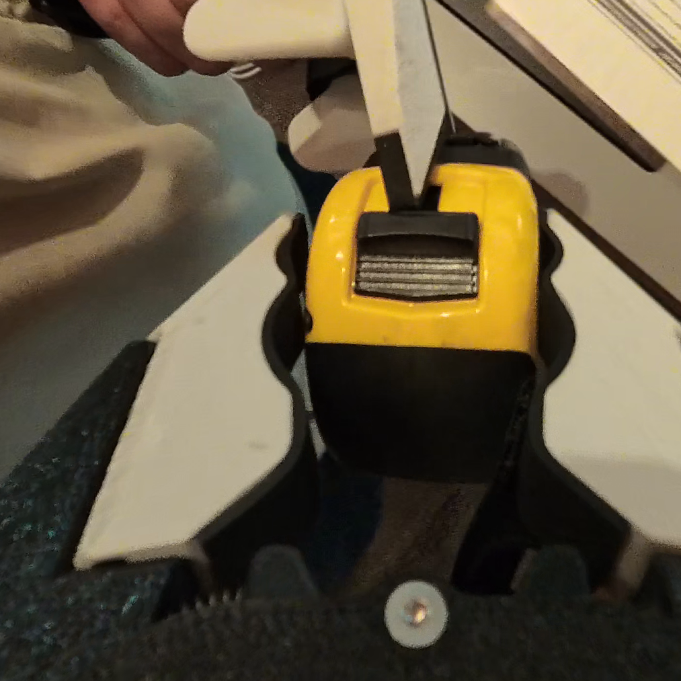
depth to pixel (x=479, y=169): 4.4 inches
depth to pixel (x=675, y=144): 14.8 inches
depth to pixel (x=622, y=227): 15.3 inches
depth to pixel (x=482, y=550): 19.8 inches
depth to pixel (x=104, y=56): 9.3 inches
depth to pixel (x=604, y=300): 3.6 inches
